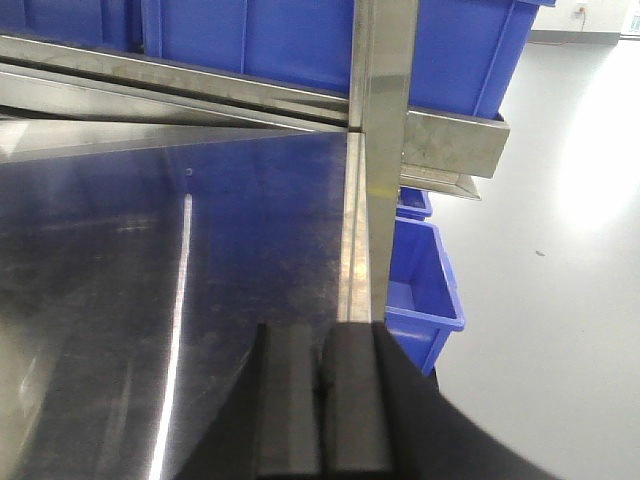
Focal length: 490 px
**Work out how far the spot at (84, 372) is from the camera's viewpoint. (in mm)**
Approximately 259 mm.

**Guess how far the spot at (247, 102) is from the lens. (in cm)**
Approximately 58.7 cm.

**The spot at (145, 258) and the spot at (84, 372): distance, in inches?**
Approximately 4.0 in.

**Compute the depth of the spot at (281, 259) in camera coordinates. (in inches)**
Approximately 13.8 in.

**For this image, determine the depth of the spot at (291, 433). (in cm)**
Approximately 8.0 cm.

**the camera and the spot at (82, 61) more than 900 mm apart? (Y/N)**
N.

